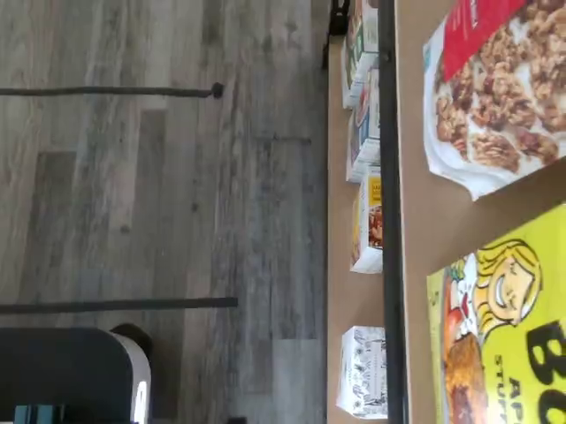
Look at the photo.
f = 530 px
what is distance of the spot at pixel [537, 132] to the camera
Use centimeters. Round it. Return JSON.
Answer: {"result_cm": 26}
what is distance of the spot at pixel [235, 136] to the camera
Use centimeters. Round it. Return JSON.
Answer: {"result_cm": 115}
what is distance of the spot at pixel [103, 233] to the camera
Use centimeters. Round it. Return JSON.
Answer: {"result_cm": 109}
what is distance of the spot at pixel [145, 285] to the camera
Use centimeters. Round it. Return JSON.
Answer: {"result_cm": 106}
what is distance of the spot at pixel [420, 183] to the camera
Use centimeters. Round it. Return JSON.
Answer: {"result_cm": 35}
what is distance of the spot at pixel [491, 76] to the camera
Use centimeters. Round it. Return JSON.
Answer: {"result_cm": 27}
